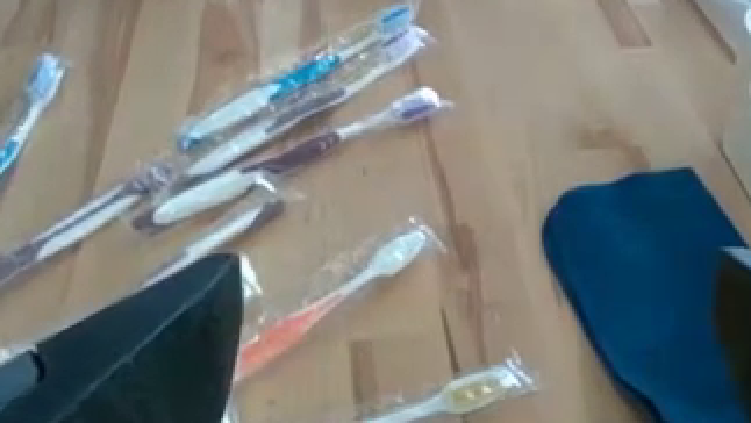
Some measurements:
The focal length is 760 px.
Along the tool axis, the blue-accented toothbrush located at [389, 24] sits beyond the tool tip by forty-three centimetres.
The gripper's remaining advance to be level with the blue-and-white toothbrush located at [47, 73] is thirty-six centimetres.
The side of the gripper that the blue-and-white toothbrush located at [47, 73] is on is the left.
